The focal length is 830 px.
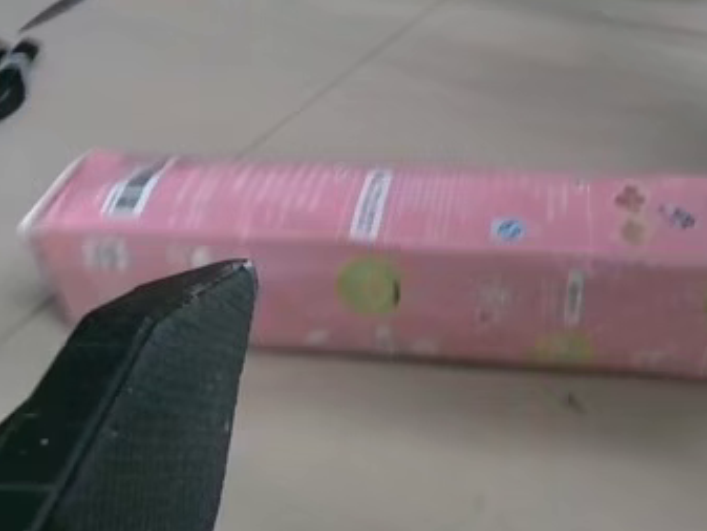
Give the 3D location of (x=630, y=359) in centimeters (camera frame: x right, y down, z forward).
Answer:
(9.3, 3.2, 26.9)

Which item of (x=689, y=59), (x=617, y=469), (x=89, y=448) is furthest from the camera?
(x=689, y=59)

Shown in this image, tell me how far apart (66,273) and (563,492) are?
18.5 centimetres

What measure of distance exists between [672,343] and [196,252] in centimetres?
16.0

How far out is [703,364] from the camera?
0.263 m

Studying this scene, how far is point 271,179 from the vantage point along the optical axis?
0.288 meters

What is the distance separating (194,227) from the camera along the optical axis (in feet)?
0.918

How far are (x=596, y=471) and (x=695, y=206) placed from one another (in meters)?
0.090

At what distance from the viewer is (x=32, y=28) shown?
545 millimetres

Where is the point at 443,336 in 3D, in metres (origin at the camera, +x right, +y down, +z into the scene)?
(0.031, 0.024, 0.281)

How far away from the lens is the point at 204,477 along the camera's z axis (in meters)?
0.086

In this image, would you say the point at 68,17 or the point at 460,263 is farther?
the point at 68,17

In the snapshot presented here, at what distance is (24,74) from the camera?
0.479 meters

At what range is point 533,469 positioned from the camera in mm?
247

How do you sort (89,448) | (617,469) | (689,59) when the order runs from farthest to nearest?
(689,59), (617,469), (89,448)

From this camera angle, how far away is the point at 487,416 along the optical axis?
0.871 ft

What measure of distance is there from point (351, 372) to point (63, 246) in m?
0.107

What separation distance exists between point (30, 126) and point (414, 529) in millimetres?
313

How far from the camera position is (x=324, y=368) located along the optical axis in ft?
0.953

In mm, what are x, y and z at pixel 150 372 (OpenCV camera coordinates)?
(-17, 9, 75)

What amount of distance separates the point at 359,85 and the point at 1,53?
20.2cm

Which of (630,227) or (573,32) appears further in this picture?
(573,32)

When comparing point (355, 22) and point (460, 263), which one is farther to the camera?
point (355, 22)
